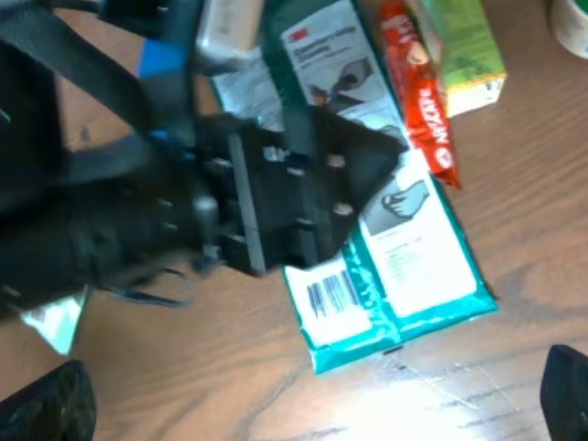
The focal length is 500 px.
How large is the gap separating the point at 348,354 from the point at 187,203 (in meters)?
0.214

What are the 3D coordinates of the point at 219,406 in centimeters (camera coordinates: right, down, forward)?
(-6.1, 15.4, 41.1)

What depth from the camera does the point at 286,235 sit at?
0.203m

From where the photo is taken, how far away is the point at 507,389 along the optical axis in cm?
33.8

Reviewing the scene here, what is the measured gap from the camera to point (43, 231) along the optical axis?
165mm

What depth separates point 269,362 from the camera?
398mm

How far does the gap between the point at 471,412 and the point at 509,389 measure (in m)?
0.031

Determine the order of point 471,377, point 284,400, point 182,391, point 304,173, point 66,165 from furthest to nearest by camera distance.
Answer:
1. point 182,391
2. point 284,400
3. point 471,377
4. point 304,173
5. point 66,165

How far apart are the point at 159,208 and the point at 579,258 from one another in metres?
0.281

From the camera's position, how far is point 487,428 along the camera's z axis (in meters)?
0.341

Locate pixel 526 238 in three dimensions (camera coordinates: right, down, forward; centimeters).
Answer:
(16.1, 1.3, 33.8)

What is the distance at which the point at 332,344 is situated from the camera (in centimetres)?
36.7

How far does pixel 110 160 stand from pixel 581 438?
0.564ft

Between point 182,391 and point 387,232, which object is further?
point 182,391

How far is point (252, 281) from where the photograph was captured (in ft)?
1.332

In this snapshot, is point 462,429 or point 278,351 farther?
point 278,351

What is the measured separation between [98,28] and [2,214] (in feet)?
1.228

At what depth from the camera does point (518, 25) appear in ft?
1.135

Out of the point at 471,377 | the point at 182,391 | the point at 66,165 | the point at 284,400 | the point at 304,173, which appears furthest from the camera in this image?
the point at 182,391

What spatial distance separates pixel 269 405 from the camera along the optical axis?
1.301 feet

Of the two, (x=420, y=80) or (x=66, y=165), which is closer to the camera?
(x=66, y=165)

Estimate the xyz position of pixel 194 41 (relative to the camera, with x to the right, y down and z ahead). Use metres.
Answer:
(-0.040, -0.073, 0.202)

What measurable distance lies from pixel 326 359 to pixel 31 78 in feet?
0.943
